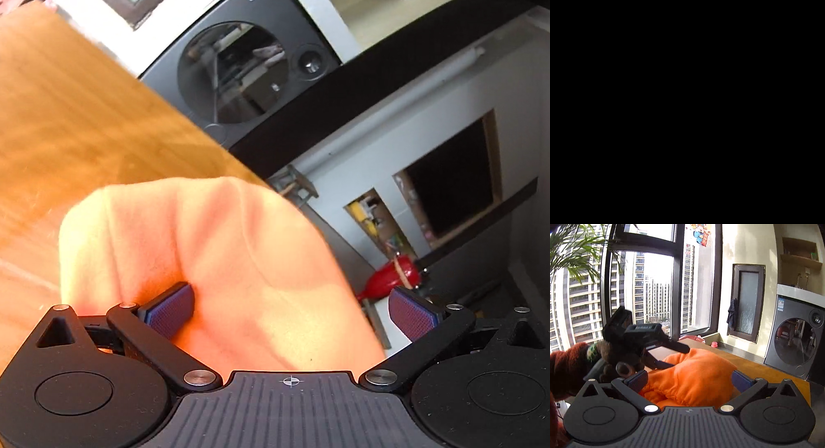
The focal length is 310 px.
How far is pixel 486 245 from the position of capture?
4.400m

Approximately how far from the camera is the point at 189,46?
118.2 centimetres

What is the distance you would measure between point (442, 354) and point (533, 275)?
7.582m

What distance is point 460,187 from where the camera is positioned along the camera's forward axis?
10.391ft

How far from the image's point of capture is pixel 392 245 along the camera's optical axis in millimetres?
3850

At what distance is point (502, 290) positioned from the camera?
5807 mm

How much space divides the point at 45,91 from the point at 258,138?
1.531m

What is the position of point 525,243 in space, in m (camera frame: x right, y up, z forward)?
(5.170, -0.458, 4.845)

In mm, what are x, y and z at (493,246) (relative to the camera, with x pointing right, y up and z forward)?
(3907, -444, 4517)

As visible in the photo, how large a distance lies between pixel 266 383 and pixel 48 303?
0.402ft

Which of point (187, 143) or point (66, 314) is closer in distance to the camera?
point (66, 314)

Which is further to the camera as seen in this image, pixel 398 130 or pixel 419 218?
pixel 419 218

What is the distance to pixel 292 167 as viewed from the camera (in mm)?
2060

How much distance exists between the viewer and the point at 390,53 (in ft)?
4.545

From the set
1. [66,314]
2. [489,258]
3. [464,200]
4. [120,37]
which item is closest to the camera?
[66,314]

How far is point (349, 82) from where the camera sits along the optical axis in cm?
149.2

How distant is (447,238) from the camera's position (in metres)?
3.921

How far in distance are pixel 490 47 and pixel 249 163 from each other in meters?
2.242

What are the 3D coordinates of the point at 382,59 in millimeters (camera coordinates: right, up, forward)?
(569, 876, 1412)

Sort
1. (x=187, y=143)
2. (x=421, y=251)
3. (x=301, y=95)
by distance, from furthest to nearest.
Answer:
1. (x=421, y=251)
2. (x=301, y=95)
3. (x=187, y=143)

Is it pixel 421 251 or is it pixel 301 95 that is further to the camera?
pixel 421 251

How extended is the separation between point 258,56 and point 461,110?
203.6 centimetres

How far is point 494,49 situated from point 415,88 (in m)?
1.029
